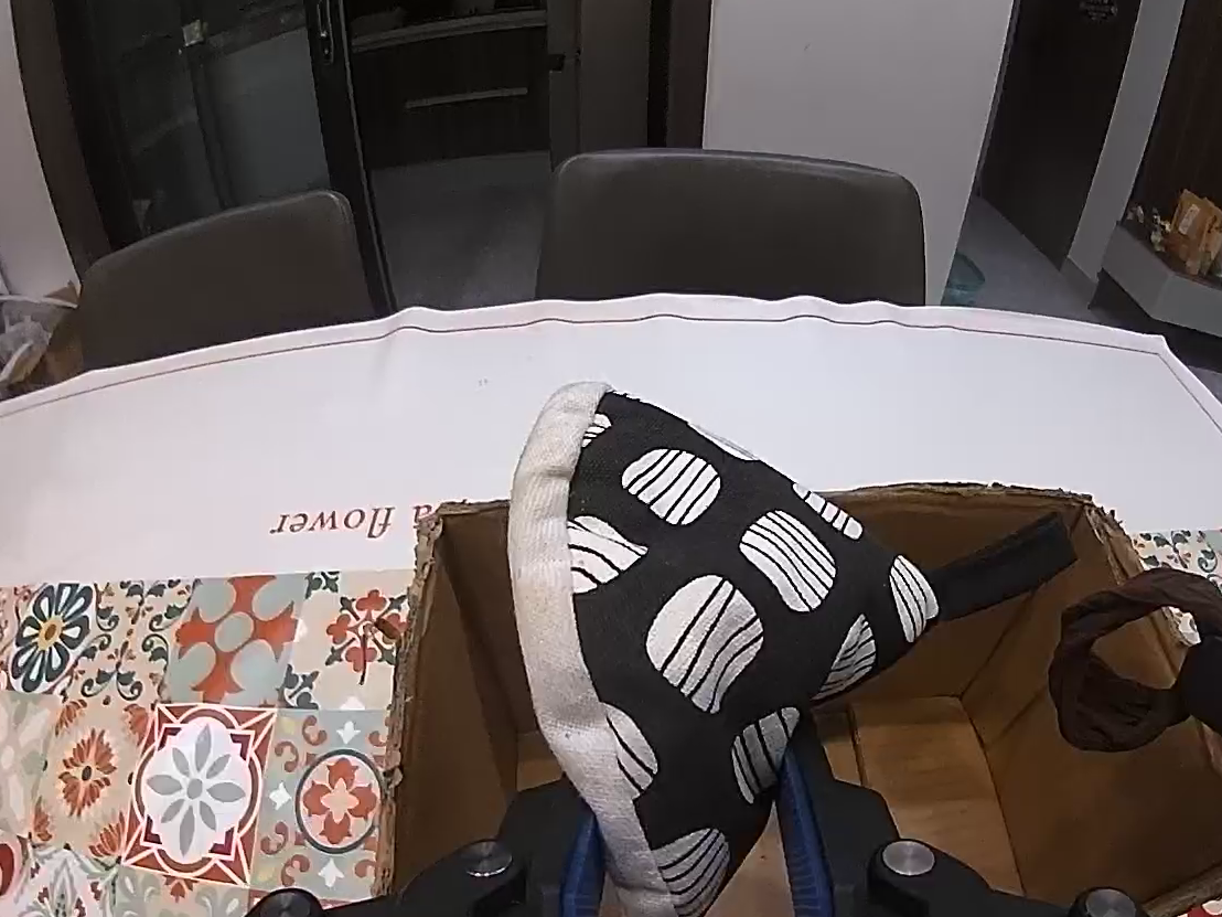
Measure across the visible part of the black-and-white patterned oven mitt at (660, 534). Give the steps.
Physical size ≈ 7.1 cm
Edge pixels: (540, 410), (822, 701)
Size in pixels = √((822 − 540)² + (701 − 410)²) = 405 px
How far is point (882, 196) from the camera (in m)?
0.579
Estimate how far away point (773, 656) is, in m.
0.104
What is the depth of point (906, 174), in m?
1.235
